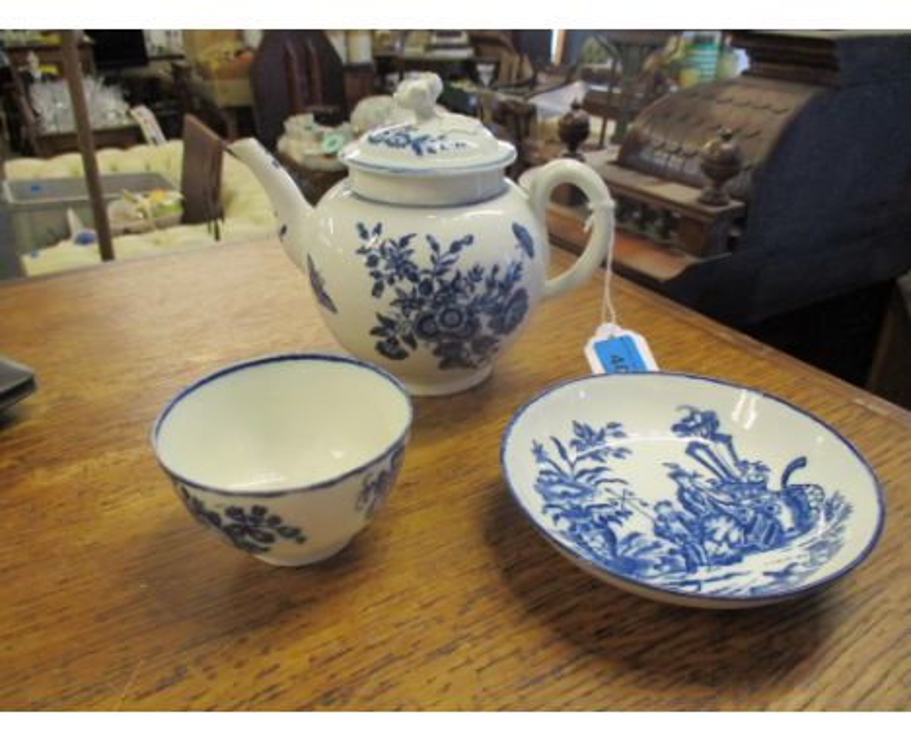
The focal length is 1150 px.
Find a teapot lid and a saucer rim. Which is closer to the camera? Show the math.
Teapot lid: pixel (427, 139), depth ≈ 45.1 cm
Saucer rim: pixel (668, 590), depth ≈ 35.5 cm
Depths: 35.5 < 45.1
Answer: saucer rim
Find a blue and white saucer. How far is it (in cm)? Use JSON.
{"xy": [692, 489], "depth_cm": 42.9}
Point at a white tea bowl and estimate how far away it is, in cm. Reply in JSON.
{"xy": [285, 452], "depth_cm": 43.4}
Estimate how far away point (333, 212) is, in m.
0.462
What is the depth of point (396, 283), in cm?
44.5
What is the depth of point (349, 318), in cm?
46.1
